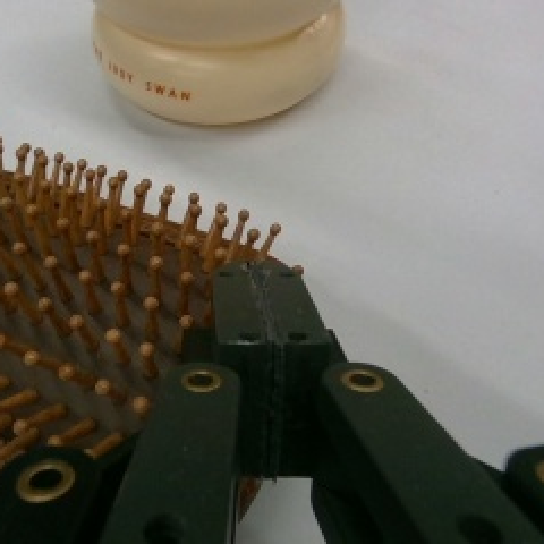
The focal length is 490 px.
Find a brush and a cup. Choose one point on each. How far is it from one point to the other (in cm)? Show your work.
Brush: at (12, 329), depth ≈ 11.7 cm
Cup: at (218, 69), depth ≈ 17.3 cm
Gap in the image plane ≈ 9.9 cm
Depth gap = 17.3 − 11.7 = 5.6 cm
Distance = √(gap in the image plane² + depth gap²) = √(9.9² + 5.6²) = 11.4 cm
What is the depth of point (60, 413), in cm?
9.8
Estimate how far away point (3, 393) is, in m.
0.10
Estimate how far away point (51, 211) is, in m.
0.14
